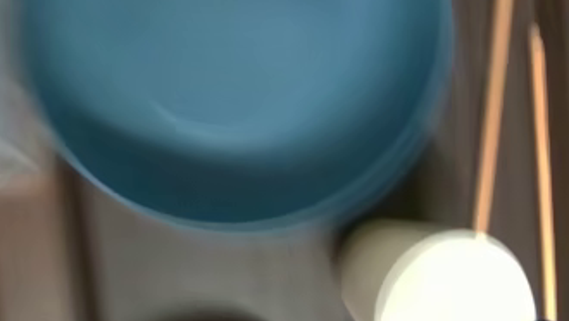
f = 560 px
For this image, determine the depth of pixel <119, 280>. Use millimeters. Number only.
291
Find the depth of pixel <114, 290>. Use millimeters. Number only.
290
How far is pixel <414, 59> from where the picture was taken, in millimeters? Number only.
283
Which of pixel <159, 213> or pixel <290, 118> is the shorter distance from the camera?
pixel <159, 213>
If I'm looking through this camera, how far away is pixel <378, 2>, in millimeters? Number only.
297
Report the depth value at pixel <66, 245>. Use millimeters. Number only.
284
